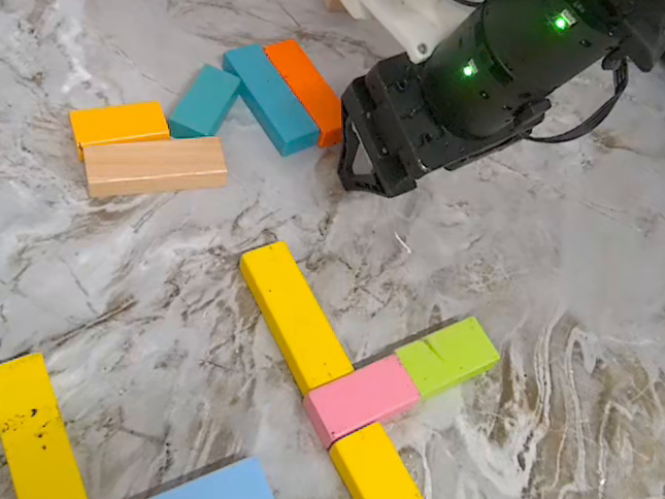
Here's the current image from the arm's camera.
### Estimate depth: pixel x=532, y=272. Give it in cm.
47.9

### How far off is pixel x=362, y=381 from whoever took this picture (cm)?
38.7

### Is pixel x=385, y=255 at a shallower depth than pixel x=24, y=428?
no

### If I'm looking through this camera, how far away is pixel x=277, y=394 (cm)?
38.7

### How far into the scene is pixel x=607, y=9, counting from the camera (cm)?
31.0

